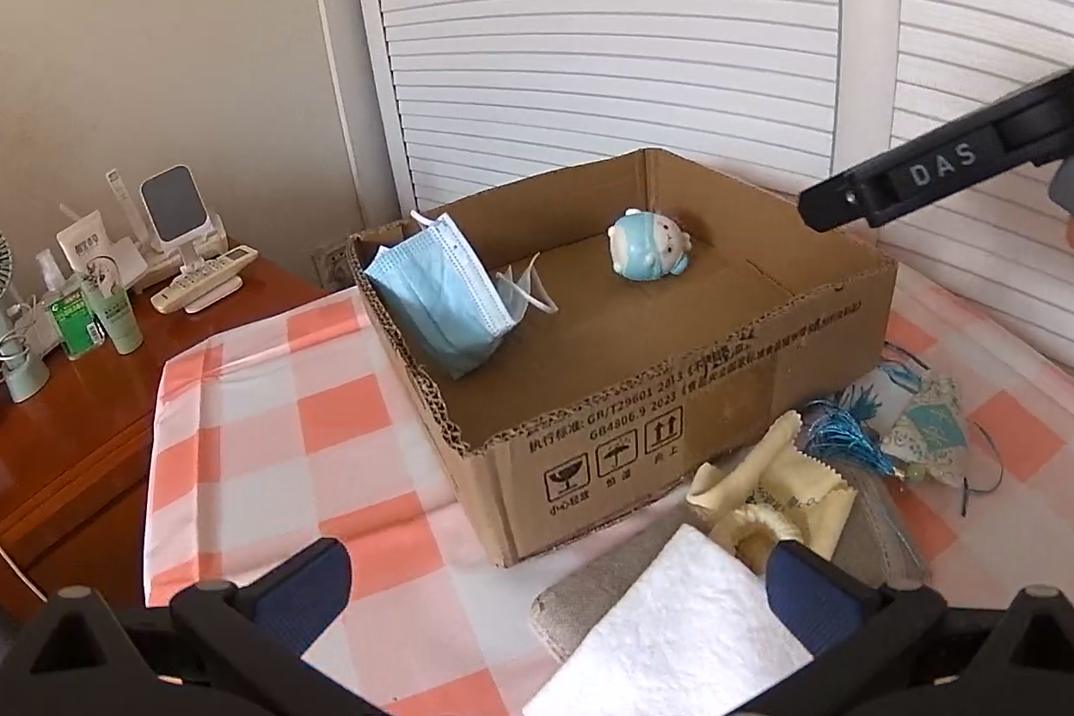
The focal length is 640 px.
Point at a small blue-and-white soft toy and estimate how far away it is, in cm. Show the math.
Position in the image: (648, 244)
Endpoints: (650, 211), (650, 281)
Apparent size = 281 - 211 = 70 px
True size: about 4.7 cm
Distance = focal length * true size / apparent size = 640 * 4.7 / 70 = 43.0 cm
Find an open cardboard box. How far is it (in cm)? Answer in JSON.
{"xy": [635, 419], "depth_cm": 26.3}
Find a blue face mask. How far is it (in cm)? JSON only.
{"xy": [442, 298], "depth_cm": 34.9}
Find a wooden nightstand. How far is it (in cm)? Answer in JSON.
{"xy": [93, 401], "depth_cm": 51.6}
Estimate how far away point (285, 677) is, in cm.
6.8
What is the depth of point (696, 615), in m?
0.223
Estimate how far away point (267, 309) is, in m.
0.610
